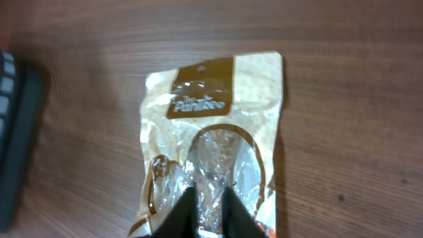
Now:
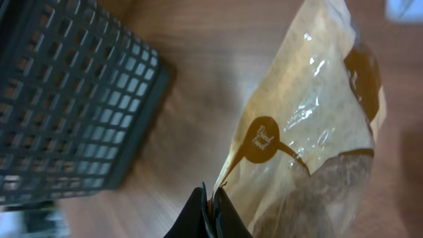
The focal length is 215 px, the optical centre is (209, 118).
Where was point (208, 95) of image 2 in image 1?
[85, 96]
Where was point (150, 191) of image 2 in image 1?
[45, 220]
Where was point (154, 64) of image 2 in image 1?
[11, 71]
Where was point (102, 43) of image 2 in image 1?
out of view
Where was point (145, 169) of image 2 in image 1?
[35, 196]
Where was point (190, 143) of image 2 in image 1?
[76, 155]
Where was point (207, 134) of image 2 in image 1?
[91, 140]
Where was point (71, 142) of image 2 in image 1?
out of view
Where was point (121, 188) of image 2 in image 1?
[12, 227]
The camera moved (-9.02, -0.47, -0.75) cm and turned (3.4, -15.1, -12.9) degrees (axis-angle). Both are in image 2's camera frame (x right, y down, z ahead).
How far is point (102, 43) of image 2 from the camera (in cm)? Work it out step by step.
Same point in image 1: out of view, so can't triangulate
Depth: about 34.8 cm
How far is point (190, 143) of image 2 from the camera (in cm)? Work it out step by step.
Same point in image 1: (76, 155)
Lens distortion: small
With the camera's turn undone = (76, 155) rotated by (-3.4, 15.1, 12.9) degrees = (138, 142)
Shift in x = 138 - 190 = -52 px
Pixels from centre = 138 - 209 = -71 px
Depth = (focal length * move right - pixels from centre * move ahead) / shift = (215 * (-9.02) - (-71) * (-0.75)) / (-52) = (-1939.3 - 53.25) / (-52) = -1992.55 / (-52) = 38.3 cm
